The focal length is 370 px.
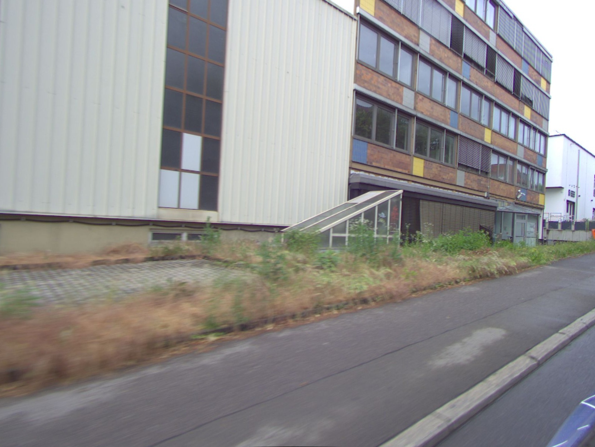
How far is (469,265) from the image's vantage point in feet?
28.0

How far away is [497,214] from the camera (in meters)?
25.5

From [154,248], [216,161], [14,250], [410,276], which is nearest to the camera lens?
[410,276]

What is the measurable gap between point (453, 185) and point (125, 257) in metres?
19.2

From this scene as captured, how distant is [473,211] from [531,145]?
42.9 ft

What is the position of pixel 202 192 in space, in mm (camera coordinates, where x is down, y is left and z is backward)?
(-964, 3085, -11915)

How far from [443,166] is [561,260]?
1024 centimetres

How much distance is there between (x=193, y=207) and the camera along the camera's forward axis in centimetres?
1174

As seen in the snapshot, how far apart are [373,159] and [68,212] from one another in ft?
41.4

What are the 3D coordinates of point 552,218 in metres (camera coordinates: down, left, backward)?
(-0.51, -26.93, -39.11)

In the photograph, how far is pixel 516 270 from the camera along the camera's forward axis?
9497mm

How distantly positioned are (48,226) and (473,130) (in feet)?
77.8

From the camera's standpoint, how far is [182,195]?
452 inches

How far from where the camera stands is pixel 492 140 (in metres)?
25.9

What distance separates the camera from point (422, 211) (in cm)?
1921

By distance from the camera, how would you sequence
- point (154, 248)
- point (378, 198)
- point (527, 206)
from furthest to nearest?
point (527, 206) > point (378, 198) > point (154, 248)

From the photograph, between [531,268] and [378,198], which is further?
[378,198]

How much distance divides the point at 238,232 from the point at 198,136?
3.36m

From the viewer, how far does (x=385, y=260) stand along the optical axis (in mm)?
7641

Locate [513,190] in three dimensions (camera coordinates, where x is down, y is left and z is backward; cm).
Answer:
(-241, -1662, -2854)

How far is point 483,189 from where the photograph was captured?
25228mm

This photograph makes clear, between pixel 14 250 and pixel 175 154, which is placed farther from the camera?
pixel 175 154

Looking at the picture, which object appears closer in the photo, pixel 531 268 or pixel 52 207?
pixel 52 207
